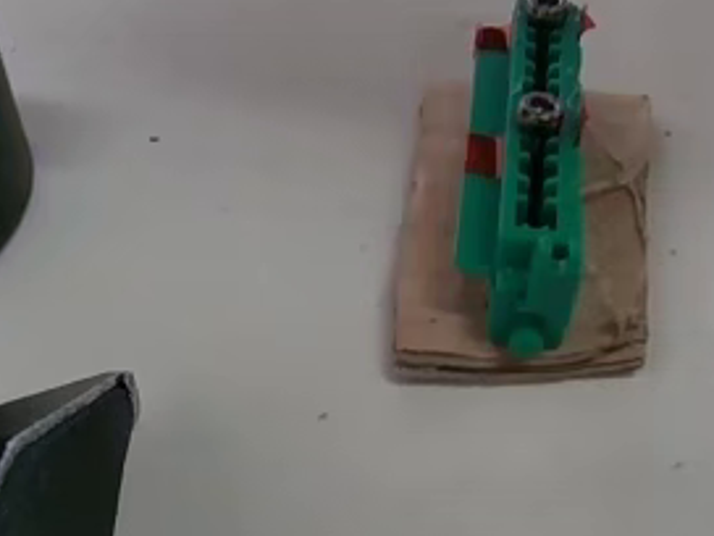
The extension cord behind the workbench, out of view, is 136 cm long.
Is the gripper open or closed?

The gripper is open, with its two dark fingers apart at the left edge.

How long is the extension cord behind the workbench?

The extension cord is 136 cm long.

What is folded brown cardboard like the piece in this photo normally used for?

Cardboard is normally used for making boxes and packaging.

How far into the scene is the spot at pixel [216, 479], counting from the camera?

98 mm

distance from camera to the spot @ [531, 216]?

109 mm

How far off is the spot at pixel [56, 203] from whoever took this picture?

128 mm

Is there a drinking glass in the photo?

No, there is no drinking glass in the photo.

